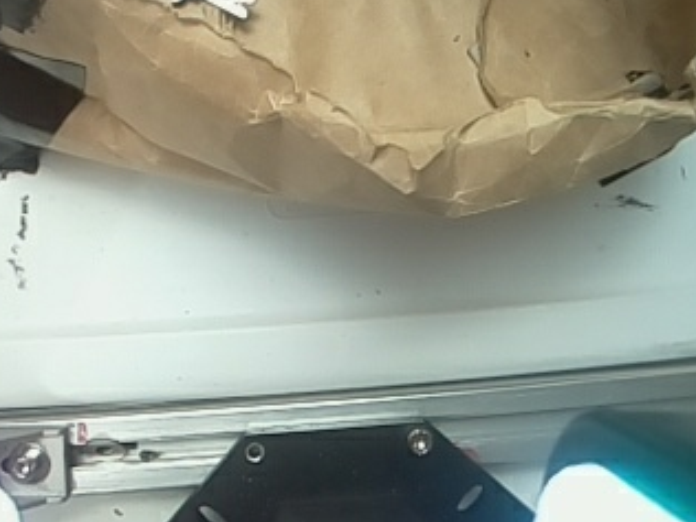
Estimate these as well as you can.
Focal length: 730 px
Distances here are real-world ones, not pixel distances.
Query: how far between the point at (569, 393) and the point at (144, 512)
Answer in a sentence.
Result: In the real scene, the point at (569, 393) and the point at (144, 512) are separated by 17.0 cm, point to point.
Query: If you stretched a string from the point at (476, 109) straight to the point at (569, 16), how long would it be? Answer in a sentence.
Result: Measured point to point, the point at (476, 109) and the point at (569, 16) are 5.3 cm apart.
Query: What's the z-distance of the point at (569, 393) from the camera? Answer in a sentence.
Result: The distance from the camera to the point at (569, 393) comes out to 29.3 cm.
